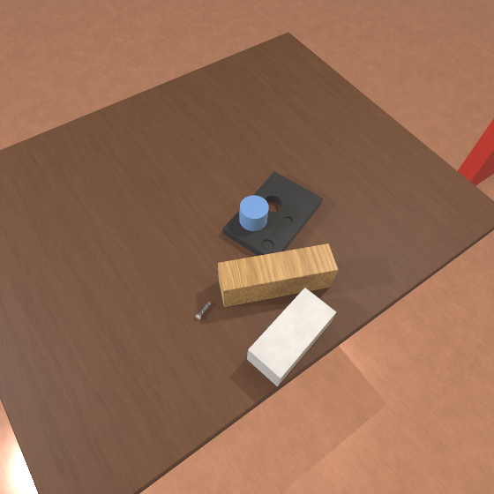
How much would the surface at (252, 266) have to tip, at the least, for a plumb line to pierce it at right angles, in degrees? 0°
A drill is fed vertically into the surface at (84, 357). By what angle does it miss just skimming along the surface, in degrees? 90°
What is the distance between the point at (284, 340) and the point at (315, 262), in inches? 5.5 in
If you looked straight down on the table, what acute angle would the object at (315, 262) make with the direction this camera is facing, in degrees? 75°
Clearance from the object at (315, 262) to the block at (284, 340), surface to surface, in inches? 0.5 in
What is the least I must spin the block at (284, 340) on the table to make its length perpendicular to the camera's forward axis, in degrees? 48°
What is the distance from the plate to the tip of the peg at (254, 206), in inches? 1.6 in
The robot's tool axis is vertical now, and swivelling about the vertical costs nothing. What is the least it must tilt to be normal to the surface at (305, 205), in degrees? 0°
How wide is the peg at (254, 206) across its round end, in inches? 2.0 in
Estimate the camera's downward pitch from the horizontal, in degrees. 59°
